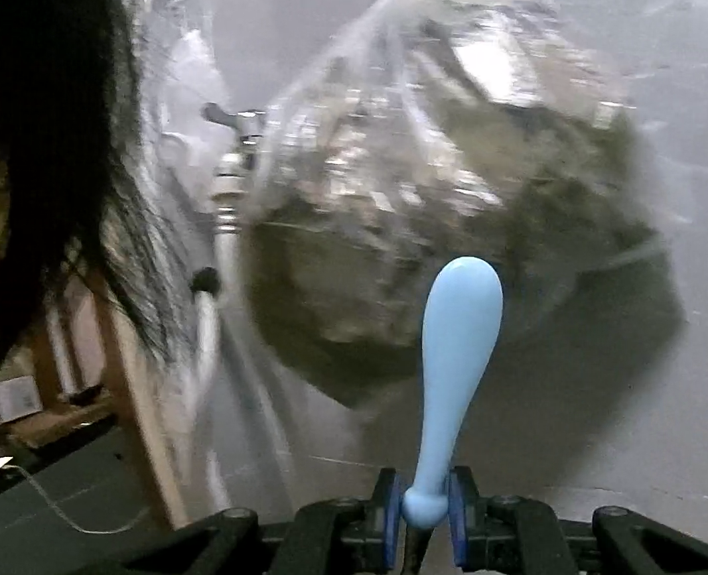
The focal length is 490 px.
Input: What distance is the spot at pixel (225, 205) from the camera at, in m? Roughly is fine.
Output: I'd estimate 0.42m.
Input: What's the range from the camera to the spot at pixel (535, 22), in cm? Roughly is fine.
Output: Roughly 22cm.
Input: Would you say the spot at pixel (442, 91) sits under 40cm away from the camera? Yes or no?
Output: yes
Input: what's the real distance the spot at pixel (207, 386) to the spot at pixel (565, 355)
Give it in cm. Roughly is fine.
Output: Around 33cm.
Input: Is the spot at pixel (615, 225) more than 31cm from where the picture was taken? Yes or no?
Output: no
